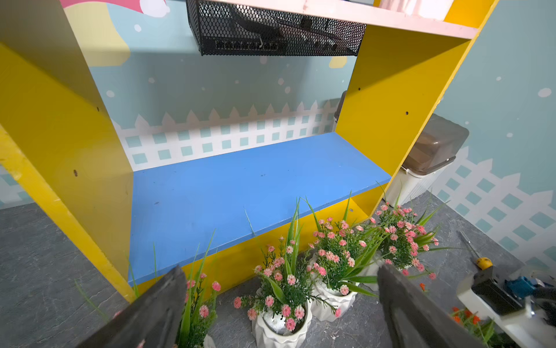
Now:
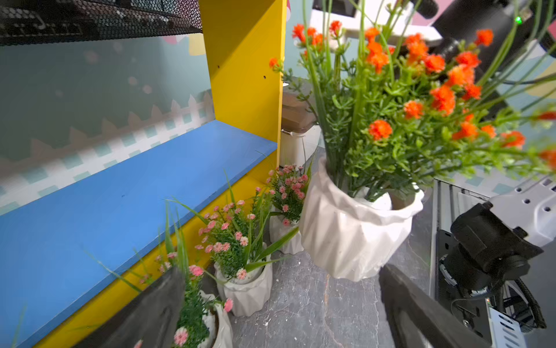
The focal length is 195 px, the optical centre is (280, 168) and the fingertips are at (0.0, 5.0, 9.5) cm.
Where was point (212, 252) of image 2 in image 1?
[324, 257]
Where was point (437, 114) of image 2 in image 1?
out of view
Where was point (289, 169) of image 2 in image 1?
[405, 212]
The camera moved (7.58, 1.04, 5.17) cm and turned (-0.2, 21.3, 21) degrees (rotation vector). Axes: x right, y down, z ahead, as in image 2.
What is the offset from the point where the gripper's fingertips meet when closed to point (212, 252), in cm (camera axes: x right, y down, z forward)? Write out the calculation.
Match in image 1: (324, 257)
Lens distortion: small
Without the rotation = (324, 257) rotated by (0.2, -21.3, -21) degrees = (280, 245)
Parallax in x = 280 - 212 = 68 px
Pixels from centre = 280 - 280 = 0 px
Depth = (focal length × move right - pixels from centre × move ahead) / parallax = (195 × 7.58 - 0 × 5.17) / 68 = (1478.1 - 0) / 68 = 1478.1 / 68 = 21.7 cm
Right of the camera ≈ -7.6 cm
Down from the camera ≈ 8.8 cm
From the fingertips = (right, down, depth) - fingertips = (-7.6, 8.8, 21.7) - (0.0, 5.0, 9.5) = (-7.6, 3.8, 12.2) cm
If I closed now, would that point be between the fingertips? no
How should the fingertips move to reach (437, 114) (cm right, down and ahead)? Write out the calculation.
Match in image 1: out of view, so can't triangulate
Depth ≈ 8.7 cm
Right of the camera ≈ 7.0 cm
Down from the camera ≈ -2.2 cm
From the fingertips = (right, down, depth) - fingertips = (7.0, -2.2, 8.7) - (0.0, 5.0, 9.5) = (7.0, -7.2, -0.8) cm
If I closed now, would that point be between the fingertips? no
